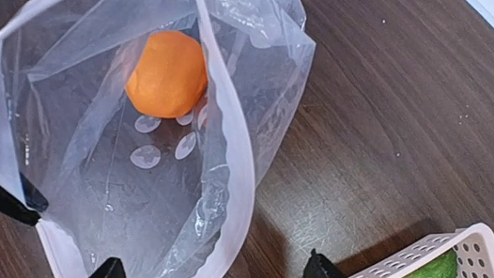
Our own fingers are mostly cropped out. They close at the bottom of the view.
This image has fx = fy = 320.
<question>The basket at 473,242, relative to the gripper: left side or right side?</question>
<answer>Right.</answer>
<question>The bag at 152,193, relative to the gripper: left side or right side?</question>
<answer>Left.</answer>
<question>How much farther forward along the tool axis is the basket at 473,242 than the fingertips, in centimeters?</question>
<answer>Around 5.3 centimeters.</answer>
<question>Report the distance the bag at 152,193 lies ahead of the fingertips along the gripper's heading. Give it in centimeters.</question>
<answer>Around 18.1 centimeters.</answer>
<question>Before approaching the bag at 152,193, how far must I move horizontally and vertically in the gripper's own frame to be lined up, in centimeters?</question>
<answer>Left by 6.0 centimeters / down by 11.6 centimeters.</answer>
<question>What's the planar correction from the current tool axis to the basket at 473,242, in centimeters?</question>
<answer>Right by 20.4 centimeters / down by 8.2 centimeters.</answer>
